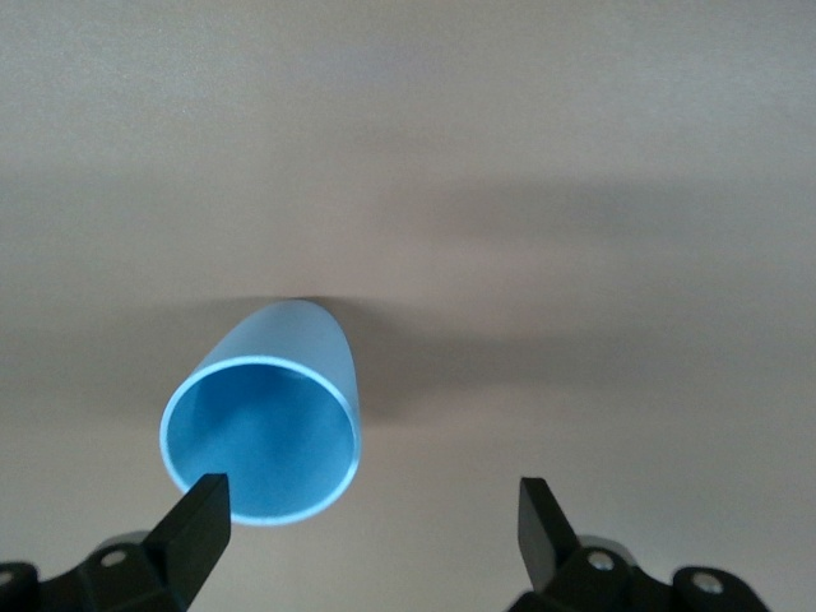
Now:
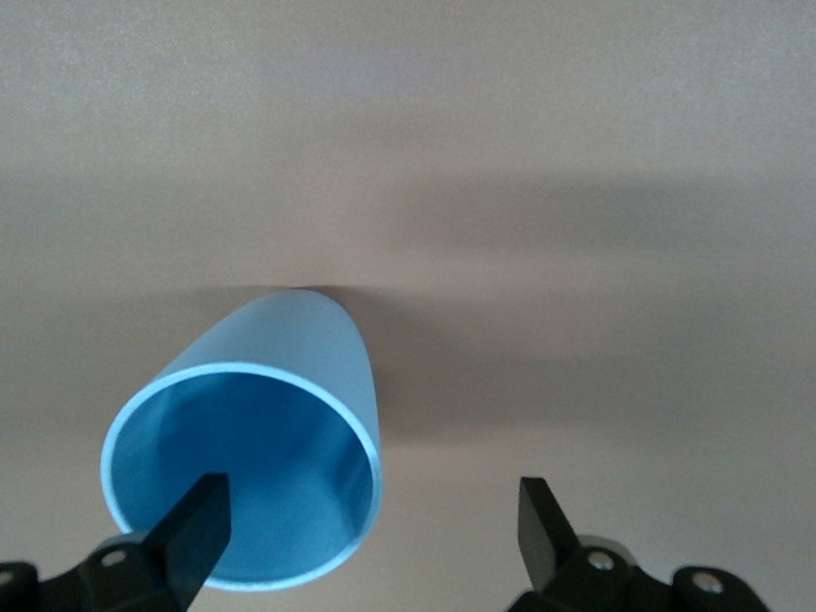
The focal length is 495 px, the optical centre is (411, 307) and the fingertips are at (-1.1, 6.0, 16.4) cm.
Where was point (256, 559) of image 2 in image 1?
[266, 502]
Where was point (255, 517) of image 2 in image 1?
[266, 476]
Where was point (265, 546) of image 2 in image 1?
[273, 493]
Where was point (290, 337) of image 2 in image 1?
[291, 336]
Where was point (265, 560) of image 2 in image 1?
[273, 502]
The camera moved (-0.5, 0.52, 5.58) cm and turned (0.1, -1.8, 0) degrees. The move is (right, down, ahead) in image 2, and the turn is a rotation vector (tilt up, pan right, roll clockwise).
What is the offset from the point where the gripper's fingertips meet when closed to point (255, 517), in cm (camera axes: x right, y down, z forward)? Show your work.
Same point in image 1: (266, 476)
Lens distortion: small
Corrected for the turn = (266, 476) rotated by (-0.1, 1.8, 0) degrees = (283, 476)
Parallax in y = 476 - 517 = -41 px
Pixels from centre = 476 - 307 = 169 px
Depth = (focal length * move down - pixels from centre * move ahead) / parallax = (495 * 0.52 - 169 * 5.58) / (-41) = (257.4 - 943.02) / (-41) = -685.62 / (-41) = 16.7 cm
Right of the camera = (x - centre x) * depth / focal length = (255 - 411) * 16.7 / 495 = -5.3 cm
Down from the camera = (y - centre y) * depth / focal length = (517 - 307) * 16.7 / 495 = 7.1 cm
From the fingertips = (right, down, depth) - fingertips = (-5.3, 7.1, 16.7) - (-1.1, 6.0, 16.4) = (-4.2, 1.1, 0.3) cm
Between the fingers? maybe
